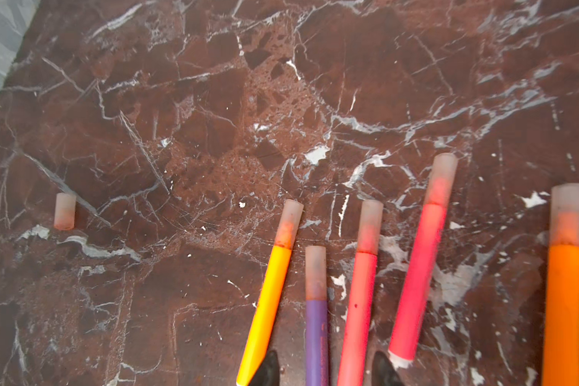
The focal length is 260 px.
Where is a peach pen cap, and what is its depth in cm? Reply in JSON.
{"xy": [370, 218], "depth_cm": 18.4}
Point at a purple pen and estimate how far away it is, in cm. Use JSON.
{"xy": [317, 333], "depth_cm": 17.4}
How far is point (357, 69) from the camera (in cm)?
23.0
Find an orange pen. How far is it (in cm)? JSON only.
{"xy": [559, 383], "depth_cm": 13.5}
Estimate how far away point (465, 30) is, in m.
0.21
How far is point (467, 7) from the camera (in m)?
0.21
